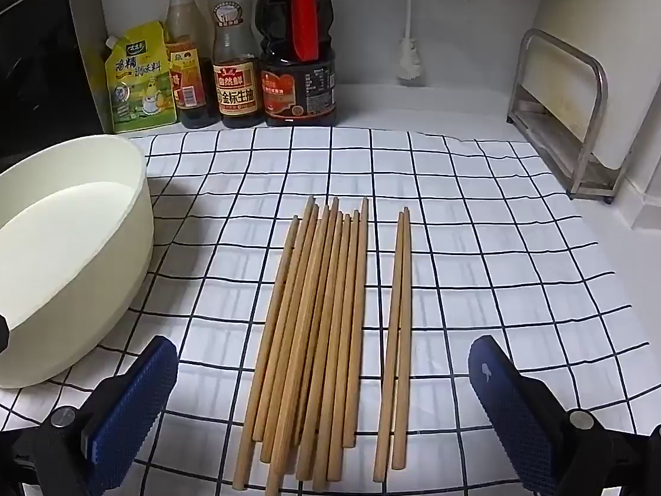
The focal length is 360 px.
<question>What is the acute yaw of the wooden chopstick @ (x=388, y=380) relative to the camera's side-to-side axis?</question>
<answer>80 degrees.</answer>
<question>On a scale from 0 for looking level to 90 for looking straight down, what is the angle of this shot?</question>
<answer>44 degrees.</answer>
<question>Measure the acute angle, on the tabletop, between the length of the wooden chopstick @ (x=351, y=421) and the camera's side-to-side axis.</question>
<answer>84 degrees.</answer>
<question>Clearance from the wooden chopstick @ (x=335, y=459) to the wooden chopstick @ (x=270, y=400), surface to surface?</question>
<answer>1 inch.</answer>
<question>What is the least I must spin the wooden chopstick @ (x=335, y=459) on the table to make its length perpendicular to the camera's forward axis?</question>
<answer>85 degrees.</answer>
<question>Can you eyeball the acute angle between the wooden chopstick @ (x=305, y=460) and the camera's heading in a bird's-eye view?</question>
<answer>8 degrees.</answer>
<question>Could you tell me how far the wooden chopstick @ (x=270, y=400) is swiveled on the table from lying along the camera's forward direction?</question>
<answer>8 degrees.</answer>
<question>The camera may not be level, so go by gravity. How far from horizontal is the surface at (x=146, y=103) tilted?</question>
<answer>69 degrees.</answer>
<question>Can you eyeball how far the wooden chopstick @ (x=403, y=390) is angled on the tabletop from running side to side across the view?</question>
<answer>82 degrees.</answer>
